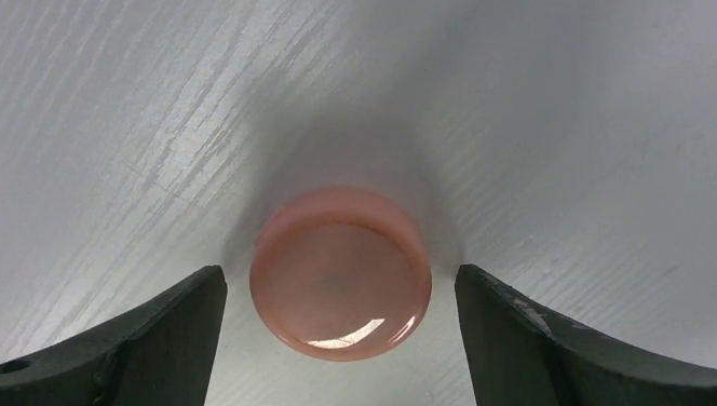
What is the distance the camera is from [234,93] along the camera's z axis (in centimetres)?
13.6

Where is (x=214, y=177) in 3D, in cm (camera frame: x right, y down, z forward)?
(-4.5, -0.8, 14.5)

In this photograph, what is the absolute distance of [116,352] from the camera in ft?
0.26

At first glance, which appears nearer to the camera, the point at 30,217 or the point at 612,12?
the point at 612,12

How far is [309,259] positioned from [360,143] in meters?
0.04

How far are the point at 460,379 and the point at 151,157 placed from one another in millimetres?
133

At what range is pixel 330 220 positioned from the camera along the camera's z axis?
0.13 meters

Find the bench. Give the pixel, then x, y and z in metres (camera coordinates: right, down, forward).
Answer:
(75, 86), at (-0.084, -0.034, 0.136)

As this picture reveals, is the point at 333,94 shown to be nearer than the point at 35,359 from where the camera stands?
No

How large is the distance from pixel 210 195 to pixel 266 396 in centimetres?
8.3

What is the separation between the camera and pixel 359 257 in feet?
0.44

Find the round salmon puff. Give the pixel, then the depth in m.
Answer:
[341, 305], 0.138 m

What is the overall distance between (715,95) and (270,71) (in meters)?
0.13

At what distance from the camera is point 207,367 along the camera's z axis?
12.7 centimetres

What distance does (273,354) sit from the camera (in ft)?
0.55

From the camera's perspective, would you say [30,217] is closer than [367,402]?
Yes

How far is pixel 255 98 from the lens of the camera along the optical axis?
0.14m

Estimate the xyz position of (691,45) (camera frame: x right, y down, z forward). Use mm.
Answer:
(92, -43, 132)

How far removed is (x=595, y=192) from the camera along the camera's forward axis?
0.15 metres
